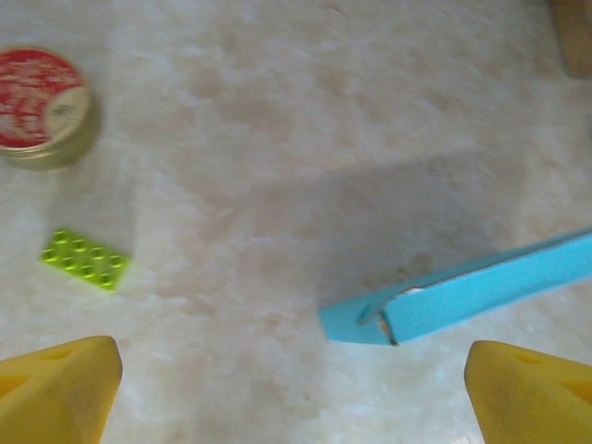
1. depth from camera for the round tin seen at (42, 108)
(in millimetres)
Estimated at 290 millimetres.
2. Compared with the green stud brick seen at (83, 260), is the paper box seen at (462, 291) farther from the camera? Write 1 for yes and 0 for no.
0
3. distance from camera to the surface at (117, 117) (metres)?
The depth is 0.339 metres.
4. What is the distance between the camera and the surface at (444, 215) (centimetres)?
It's 37.1 centimetres away.
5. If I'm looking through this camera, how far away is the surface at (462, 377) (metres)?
That's 0.330 metres.
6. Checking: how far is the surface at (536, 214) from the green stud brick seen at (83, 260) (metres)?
0.448 metres or so.
